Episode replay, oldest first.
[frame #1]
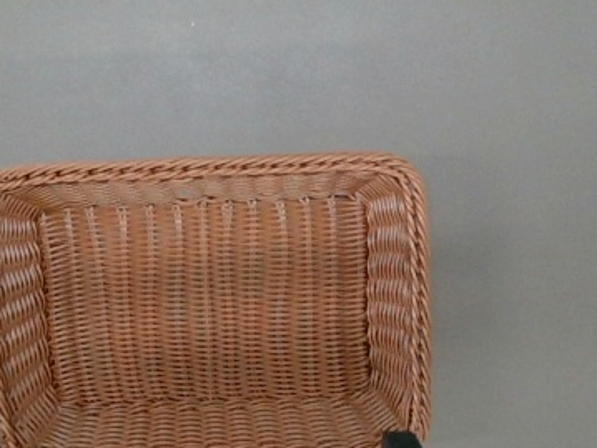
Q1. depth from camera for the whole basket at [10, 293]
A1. about 19.2 inches

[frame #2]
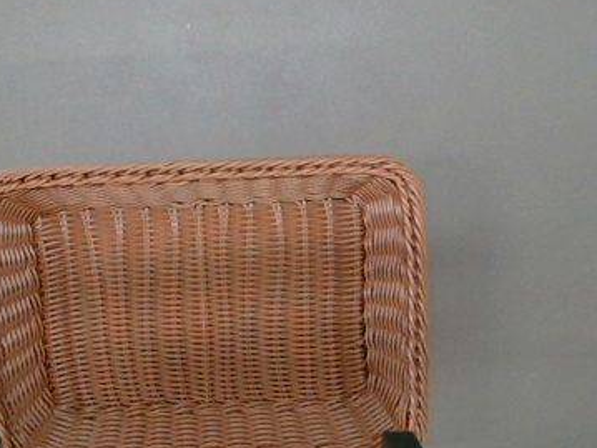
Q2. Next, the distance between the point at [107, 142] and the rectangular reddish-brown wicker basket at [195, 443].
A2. about 10.1 inches

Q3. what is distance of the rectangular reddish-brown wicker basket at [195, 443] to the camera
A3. about 20.3 inches

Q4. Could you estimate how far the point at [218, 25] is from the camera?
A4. about 20.5 inches

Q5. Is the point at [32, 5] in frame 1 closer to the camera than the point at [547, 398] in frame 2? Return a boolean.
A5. true

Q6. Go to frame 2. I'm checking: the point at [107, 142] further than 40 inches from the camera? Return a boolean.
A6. false

